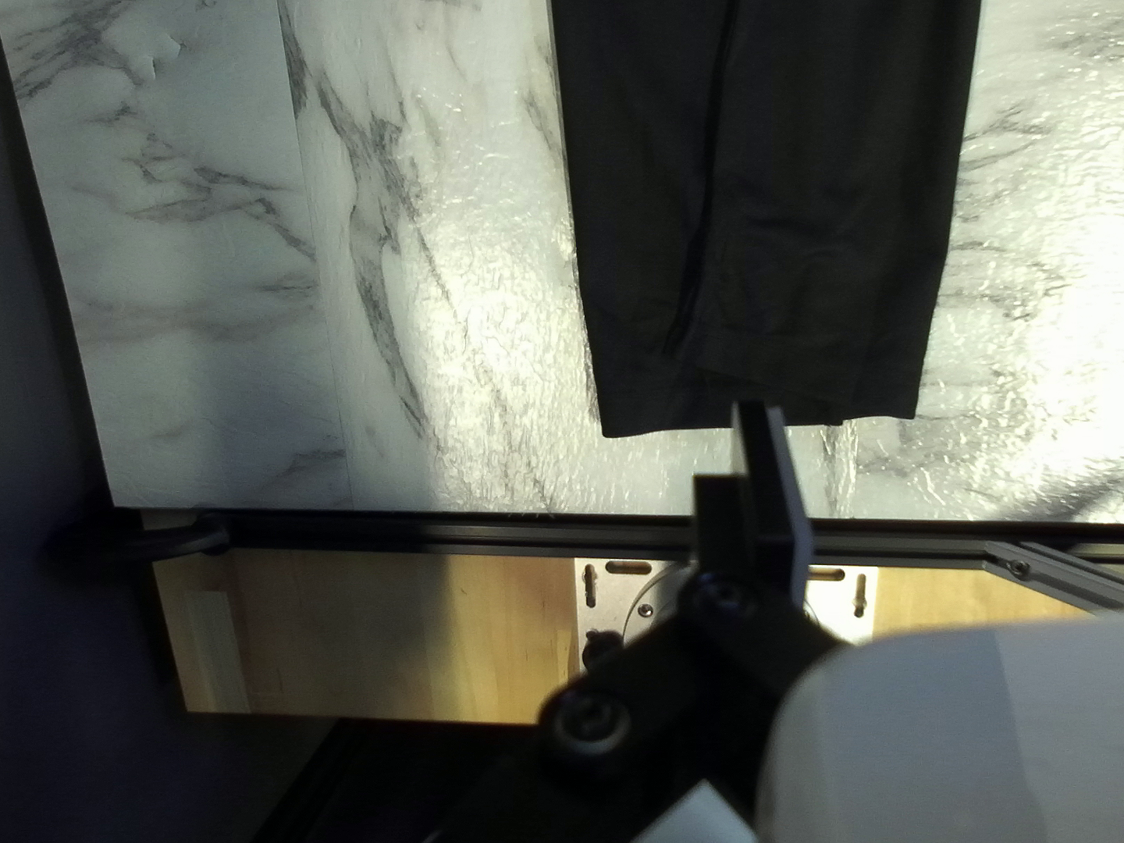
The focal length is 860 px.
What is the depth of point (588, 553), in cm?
51.8
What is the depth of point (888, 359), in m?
0.468
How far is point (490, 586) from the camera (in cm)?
55.3
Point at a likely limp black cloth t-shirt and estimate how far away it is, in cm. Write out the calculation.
Position in the image: (765, 112)
Opposite edges: (574, 218), (950, 218)
Apparent size = 950 − 574 = 376 px
Physical size ≈ 19.6 cm
Depth = focal length × physical size ÷ apparent size = 860 × 19.6 ÷ 376 = 44.8 cm
